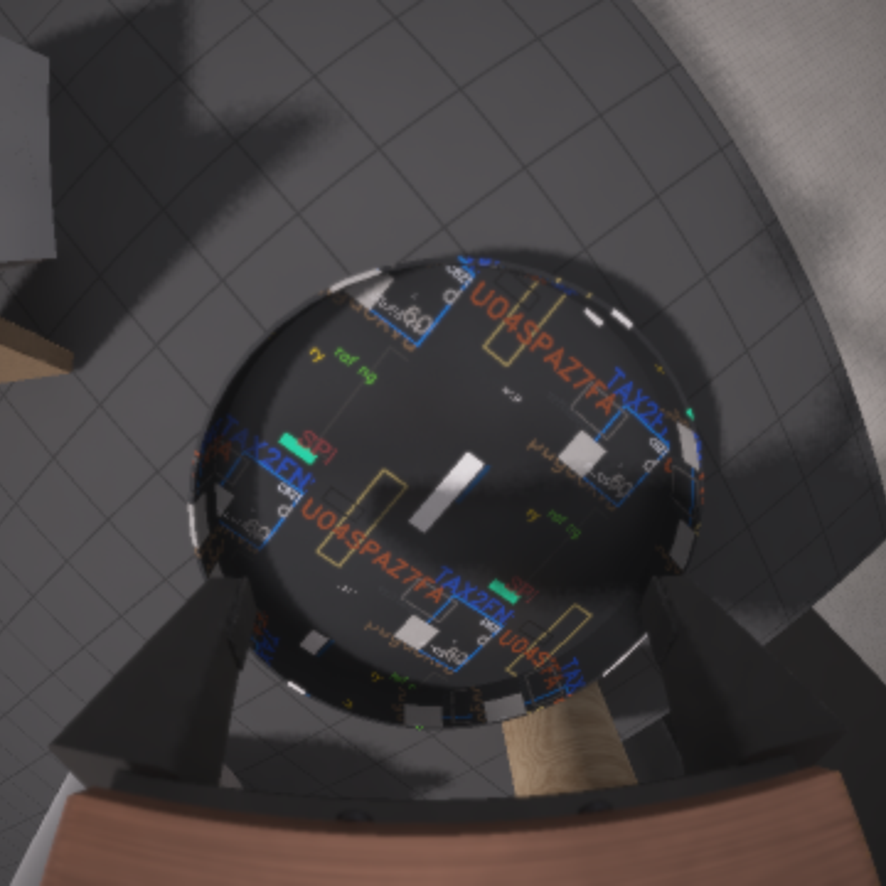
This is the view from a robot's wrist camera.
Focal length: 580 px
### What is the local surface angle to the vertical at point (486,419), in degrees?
90°.

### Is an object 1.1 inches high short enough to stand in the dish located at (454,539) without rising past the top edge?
Nope.

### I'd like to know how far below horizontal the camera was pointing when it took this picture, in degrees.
71°.

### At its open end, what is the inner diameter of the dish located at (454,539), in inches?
5.3 inches.

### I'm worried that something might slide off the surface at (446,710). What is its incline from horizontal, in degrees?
88°.

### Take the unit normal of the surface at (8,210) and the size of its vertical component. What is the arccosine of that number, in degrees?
90°.

